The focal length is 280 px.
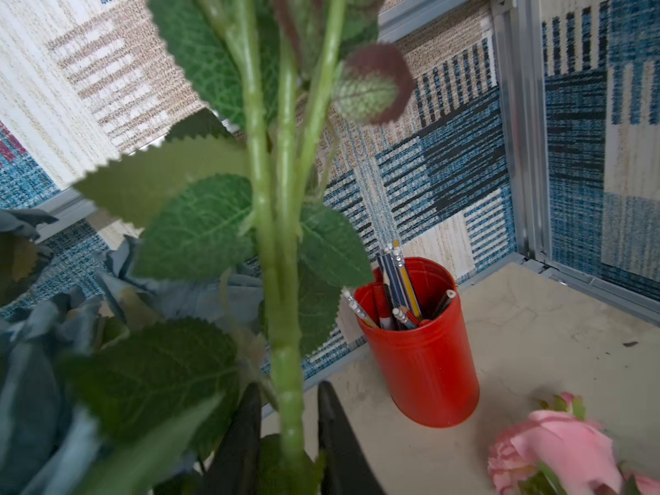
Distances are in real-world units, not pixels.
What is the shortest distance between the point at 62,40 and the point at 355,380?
49.9 centimetres

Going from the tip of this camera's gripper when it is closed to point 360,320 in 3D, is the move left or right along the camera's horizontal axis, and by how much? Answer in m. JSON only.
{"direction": "right", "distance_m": 0.043}

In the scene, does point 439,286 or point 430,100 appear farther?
point 430,100

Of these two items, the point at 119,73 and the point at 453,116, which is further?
the point at 453,116

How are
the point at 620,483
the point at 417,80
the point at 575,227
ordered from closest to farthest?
1. the point at 620,483
2. the point at 417,80
3. the point at 575,227

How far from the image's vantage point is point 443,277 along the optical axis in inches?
12.41

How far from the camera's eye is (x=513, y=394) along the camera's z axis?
0.35 metres

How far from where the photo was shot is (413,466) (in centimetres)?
32.0

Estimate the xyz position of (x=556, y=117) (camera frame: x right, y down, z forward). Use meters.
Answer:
(0.298, -0.163, 0.415)

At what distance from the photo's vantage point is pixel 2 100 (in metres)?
0.21

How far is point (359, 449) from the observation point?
7.0 cm

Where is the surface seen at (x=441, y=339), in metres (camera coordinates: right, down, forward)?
(0.101, 0.080, 0.278)

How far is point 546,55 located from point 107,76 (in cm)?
51.2

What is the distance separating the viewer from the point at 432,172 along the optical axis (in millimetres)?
433

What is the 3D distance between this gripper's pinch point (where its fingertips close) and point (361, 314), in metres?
0.21

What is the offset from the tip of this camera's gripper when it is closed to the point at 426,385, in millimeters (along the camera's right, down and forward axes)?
(111, 86, 212)

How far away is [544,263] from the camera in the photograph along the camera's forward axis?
1.643ft

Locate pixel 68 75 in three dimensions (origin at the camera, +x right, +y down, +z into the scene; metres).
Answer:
(-0.250, -0.155, 0.227)

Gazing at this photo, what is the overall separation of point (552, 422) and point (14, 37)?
531mm

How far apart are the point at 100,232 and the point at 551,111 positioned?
59.8 cm

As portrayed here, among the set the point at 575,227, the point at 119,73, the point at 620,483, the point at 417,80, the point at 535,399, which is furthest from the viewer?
the point at 575,227

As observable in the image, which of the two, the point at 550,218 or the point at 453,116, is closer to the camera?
the point at 453,116

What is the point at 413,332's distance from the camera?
0.27m

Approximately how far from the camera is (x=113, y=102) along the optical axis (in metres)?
0.25

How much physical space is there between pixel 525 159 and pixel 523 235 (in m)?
0.13

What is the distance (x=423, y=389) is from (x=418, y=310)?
0.08 meters

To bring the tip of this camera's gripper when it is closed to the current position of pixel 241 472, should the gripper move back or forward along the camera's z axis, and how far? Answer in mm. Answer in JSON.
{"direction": "back", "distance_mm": 36}
